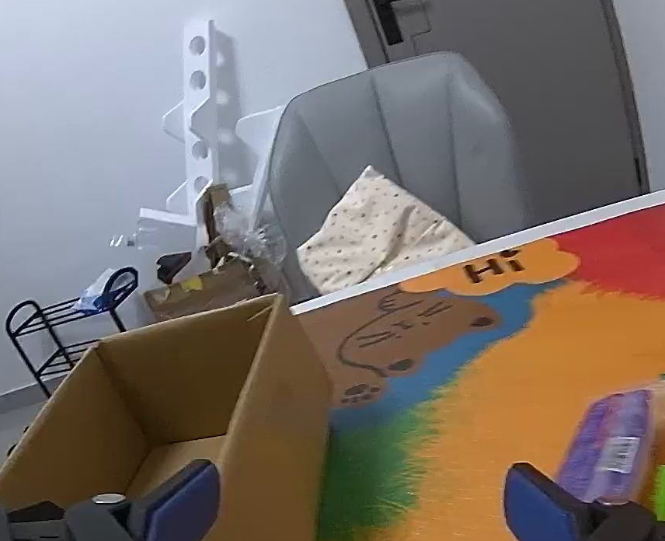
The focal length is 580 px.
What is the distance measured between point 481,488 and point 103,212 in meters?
2.062

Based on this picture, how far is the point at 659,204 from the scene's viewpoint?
1.710ft

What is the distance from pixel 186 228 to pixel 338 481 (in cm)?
160.0

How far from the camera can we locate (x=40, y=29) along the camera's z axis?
182.5 cm

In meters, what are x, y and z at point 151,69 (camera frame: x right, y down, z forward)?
(-0.630, -0.711, 1.884)

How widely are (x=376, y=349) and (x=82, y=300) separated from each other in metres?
1.688

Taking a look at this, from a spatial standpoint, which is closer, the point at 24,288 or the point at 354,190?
the point at 354,190

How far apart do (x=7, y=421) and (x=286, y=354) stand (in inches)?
106.25

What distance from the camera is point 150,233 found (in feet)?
5.843

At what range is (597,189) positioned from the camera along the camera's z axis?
1.989 meters

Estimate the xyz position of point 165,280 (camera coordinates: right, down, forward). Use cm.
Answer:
(-56.7, 2.9, 191.5)

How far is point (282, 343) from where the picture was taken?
1.076ft

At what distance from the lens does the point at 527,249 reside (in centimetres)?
53.3

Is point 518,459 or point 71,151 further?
point 71,151

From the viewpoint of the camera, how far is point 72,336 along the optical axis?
7.588 feet

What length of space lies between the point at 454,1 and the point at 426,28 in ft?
0.439

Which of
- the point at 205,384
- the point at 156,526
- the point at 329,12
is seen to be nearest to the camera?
the point at 156,526

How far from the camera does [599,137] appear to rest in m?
1.908

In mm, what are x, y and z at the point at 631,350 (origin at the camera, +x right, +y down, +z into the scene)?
(198, 50, 346)

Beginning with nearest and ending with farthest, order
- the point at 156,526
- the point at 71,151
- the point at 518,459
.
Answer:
the point at 156,526
the point at 518,459
the point at 71,151

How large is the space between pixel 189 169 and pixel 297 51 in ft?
1.758

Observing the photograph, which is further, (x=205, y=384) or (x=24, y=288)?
(x=24, y=288)

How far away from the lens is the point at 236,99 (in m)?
1.923
